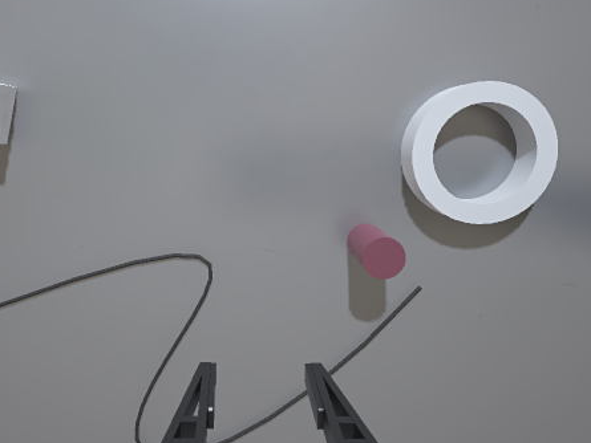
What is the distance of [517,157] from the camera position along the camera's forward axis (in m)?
0.367

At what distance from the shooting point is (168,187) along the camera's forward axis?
0.340 m

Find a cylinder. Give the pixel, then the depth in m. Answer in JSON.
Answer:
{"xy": [376, 251], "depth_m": 0.322}

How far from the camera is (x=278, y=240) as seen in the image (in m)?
0.360

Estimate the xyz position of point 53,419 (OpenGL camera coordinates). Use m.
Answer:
(-0.214, -0.174, -0.371)

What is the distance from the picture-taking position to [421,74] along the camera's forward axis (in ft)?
1.134

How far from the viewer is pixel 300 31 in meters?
0.327

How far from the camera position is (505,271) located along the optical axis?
388mm

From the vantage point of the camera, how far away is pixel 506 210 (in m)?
0.351

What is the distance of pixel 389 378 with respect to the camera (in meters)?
0.398
